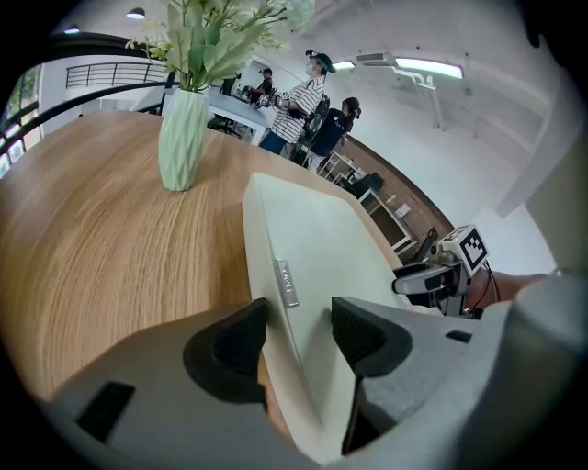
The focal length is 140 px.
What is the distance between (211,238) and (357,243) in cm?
17.7

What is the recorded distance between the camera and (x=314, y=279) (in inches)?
4.23

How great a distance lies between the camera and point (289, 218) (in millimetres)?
131

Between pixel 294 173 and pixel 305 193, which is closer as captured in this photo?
pixel 305 193

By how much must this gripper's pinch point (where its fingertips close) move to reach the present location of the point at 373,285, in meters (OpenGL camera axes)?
(0.079, -0.007, -0.027)

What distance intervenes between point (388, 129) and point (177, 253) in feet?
14.92

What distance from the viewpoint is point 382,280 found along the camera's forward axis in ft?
0.56

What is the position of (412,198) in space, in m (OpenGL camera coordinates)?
(2.466, 0.709, -2.360)

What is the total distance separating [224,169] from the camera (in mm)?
244

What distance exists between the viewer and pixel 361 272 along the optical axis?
138 millimetres

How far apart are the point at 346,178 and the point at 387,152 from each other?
1.27 metres

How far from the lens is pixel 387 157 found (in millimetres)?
2816

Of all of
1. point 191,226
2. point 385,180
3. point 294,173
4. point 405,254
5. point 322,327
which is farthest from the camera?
point 385,180

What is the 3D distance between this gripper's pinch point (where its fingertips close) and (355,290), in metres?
0.05

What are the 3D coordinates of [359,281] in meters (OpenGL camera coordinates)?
(0.065, -0.050, -0.130)

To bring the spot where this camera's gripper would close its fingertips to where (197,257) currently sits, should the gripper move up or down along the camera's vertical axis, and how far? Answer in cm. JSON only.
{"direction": "up", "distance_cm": 2.7}

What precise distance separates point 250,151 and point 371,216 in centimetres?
340.9

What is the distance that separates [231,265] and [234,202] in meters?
0.11

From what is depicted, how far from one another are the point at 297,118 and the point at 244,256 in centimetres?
132.7

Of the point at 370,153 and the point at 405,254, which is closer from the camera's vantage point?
the point at 405,254

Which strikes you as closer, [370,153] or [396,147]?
[396,147]

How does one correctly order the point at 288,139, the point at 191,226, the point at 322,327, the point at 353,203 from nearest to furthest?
the point at 322,327, the point at 191,226, the point at 353,203, the point at 288,139

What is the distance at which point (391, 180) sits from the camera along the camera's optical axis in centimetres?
275.3

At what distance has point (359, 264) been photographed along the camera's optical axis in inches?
5.62

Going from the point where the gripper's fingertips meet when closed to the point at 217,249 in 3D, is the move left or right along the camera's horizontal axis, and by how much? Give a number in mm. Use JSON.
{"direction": "left", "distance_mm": 97}

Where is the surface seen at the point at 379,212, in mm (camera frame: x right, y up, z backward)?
(1989, 470, -2964)

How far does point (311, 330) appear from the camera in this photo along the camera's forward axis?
0.09 metres
